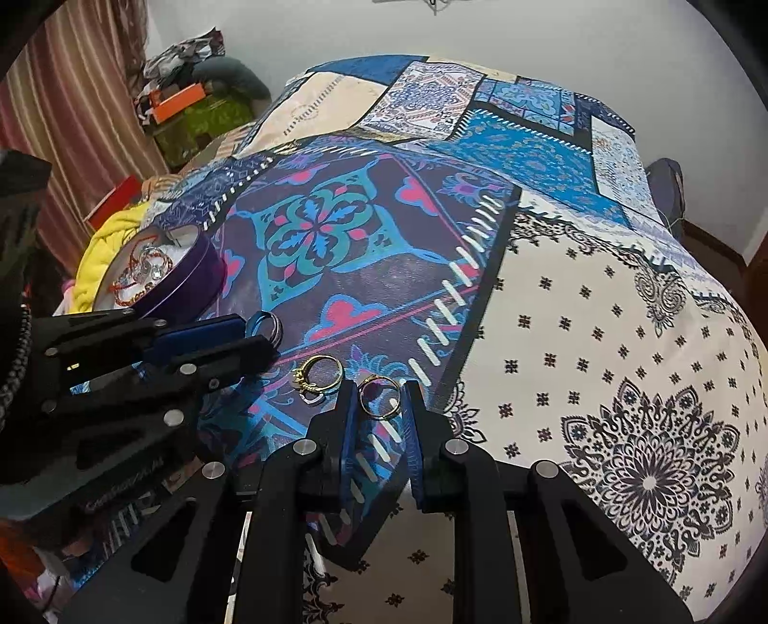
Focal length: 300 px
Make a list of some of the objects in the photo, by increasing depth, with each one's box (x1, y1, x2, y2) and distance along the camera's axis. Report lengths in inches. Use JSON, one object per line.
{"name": "purple round box", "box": [93, 225, 226, 324], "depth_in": 5.7}
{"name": "orange box", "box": [153, 84, 205, 124], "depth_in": 36.1}

